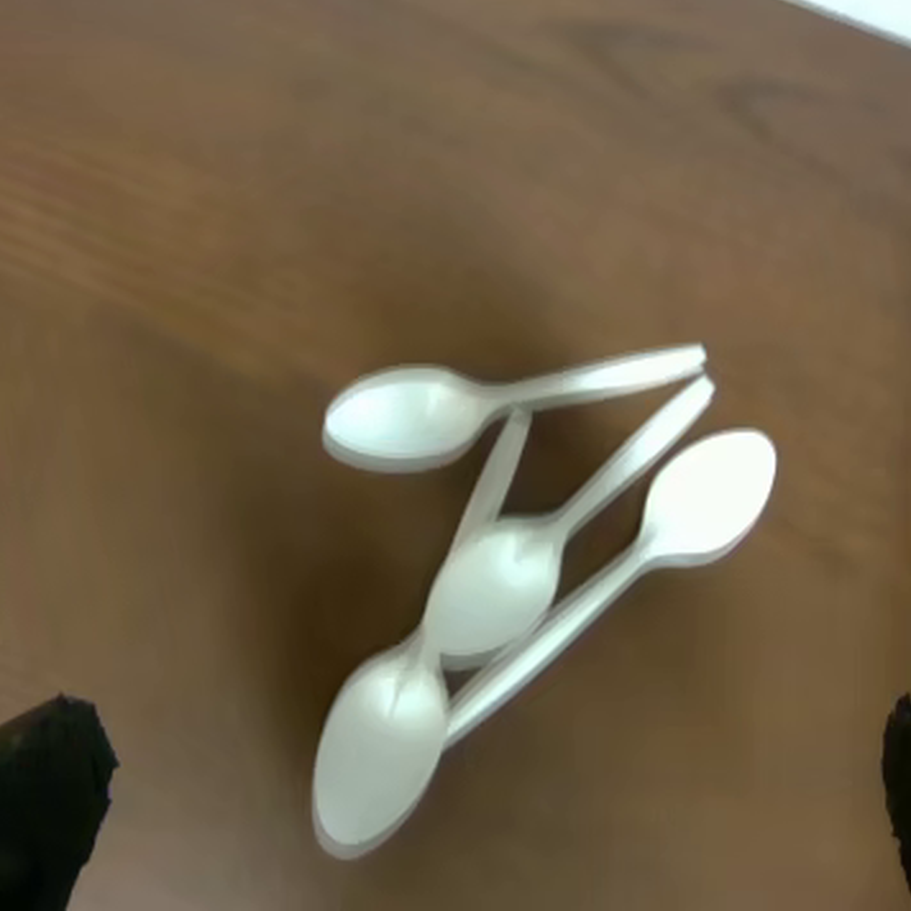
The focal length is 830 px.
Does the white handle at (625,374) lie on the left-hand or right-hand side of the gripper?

right

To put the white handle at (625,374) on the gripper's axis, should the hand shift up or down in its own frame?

down

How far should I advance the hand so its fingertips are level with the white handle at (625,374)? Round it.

26 centimeters

